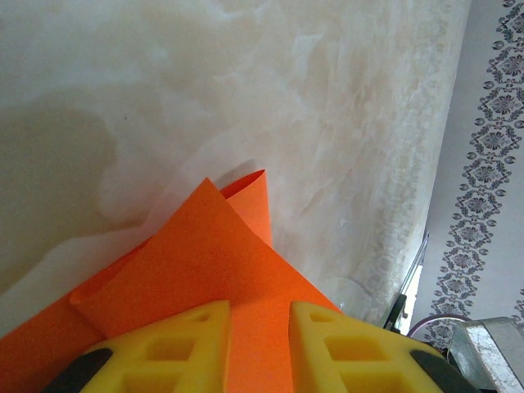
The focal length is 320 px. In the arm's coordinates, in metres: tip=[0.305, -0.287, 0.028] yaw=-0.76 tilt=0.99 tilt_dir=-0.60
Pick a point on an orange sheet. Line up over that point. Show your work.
Orange sheet: pixel (211, 254)
Spot straight below the gripper: (249, 312)
Offset right in the picture ~ -0.012 m
Offset up in the picture ~ 0.024 m
Picture right, in the arm's axes = (cos(yaw), sin(yaw)) = (cos(-0.76), sin(-0.76)) = (0.725, -0.689)
Picture up, in the arm's axes = (-sin(yaw), cos(yaw)) = (0.689, 0.725)
Move = offset right * picture right + offset up * picture up = -0.012 * (0.725, -0.689) + 0.024 * (0.689, 0.725) = (0.008, 0.026) m
Target = tip + move = (0.305, -0.287) + (0.008, 0.026) = (0.313, -0.261) m
Distance to move = sqrt(0.008**2 + 0.026**2) = 0.027 m
Lined up to begin with (within 0.02 m)? 0.027 >= 0.02, so no
